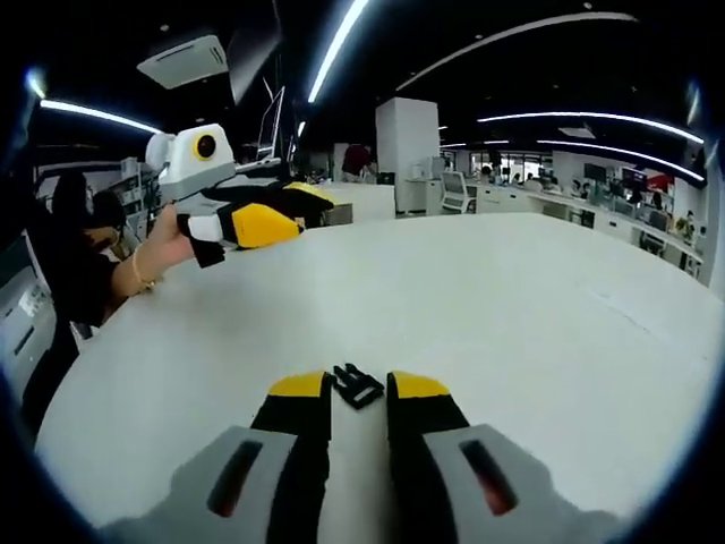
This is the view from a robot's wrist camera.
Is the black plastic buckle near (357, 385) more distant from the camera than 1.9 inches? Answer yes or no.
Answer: yes
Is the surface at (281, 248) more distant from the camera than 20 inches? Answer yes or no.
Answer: no
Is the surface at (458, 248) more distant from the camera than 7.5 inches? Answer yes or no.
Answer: yes
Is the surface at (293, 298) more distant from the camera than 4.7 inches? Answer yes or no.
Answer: yes
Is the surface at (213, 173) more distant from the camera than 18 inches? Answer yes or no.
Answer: no
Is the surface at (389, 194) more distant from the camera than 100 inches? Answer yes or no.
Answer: no
